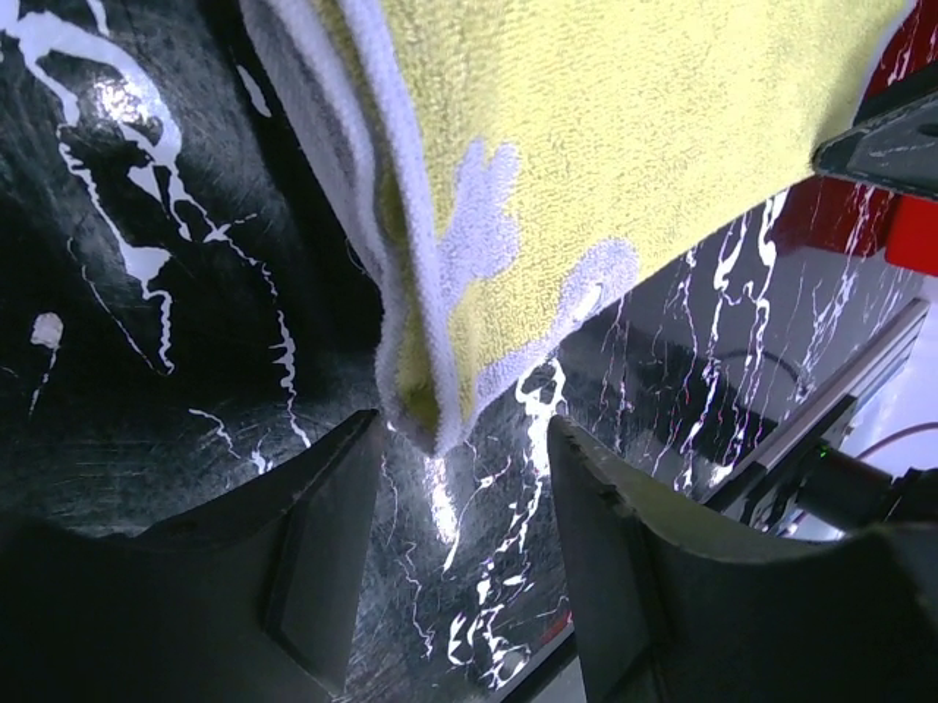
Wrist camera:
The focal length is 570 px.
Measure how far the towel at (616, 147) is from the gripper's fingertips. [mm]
88
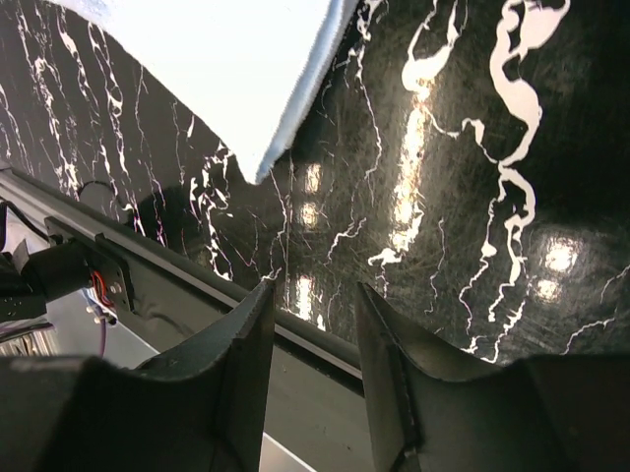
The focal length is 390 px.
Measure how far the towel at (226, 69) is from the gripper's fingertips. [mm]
164
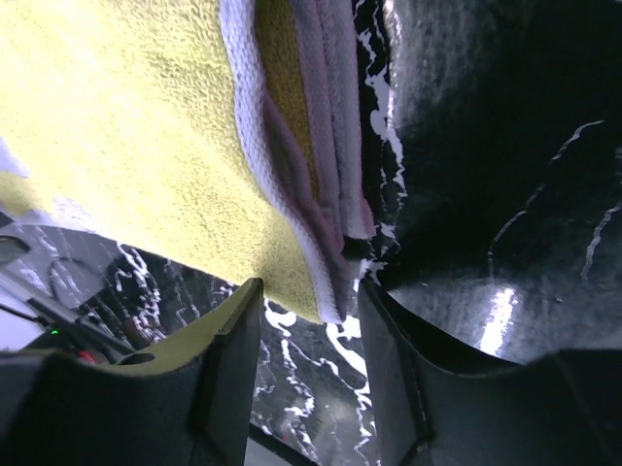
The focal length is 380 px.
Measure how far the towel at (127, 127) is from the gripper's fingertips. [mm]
91
